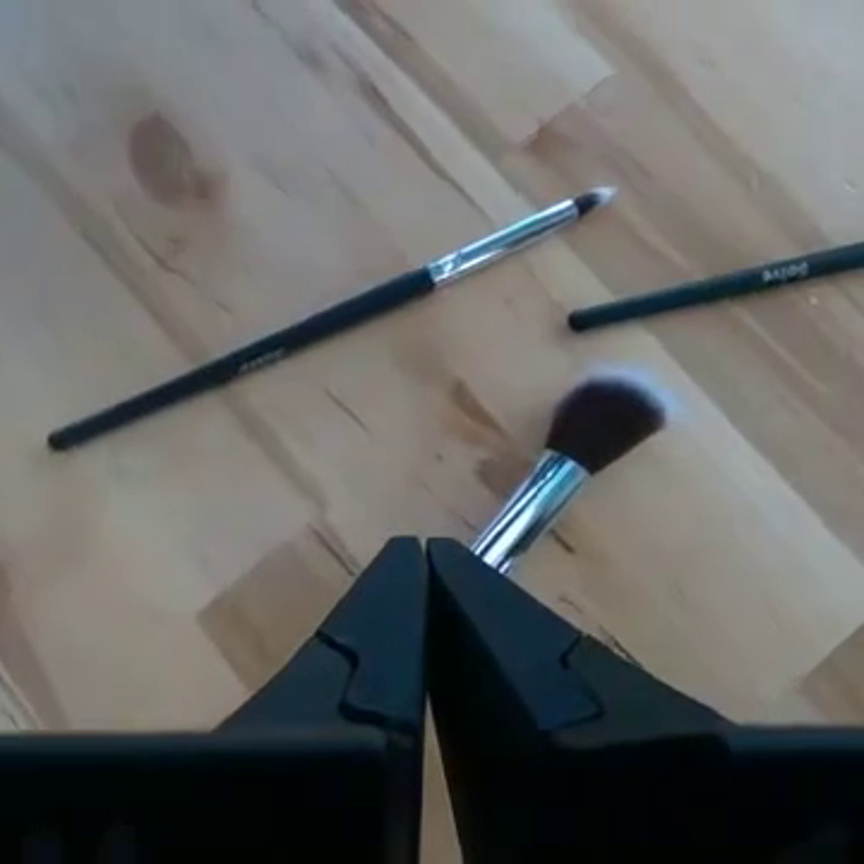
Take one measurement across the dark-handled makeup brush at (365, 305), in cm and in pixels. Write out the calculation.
True span ~ 15.7 cm
Edges: (53, 447), (612, 194)
Span in pixels = sqrt((612 - 53)**2 + (447 - 194)**2) = 614 px
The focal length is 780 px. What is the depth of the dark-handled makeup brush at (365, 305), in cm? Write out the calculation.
Distance from the camera = focal length * true span / span in pixels = 780 * 15.7 / 614 = 19.9 cm
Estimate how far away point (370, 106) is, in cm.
20.9
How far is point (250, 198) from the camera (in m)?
0.206
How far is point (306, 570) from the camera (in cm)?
18.8
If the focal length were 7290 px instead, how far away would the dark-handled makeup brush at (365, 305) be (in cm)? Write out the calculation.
Distance from the camera = focal length * true span / span in pixels = 7290 * 15.7 / 614 = 186.4 cm
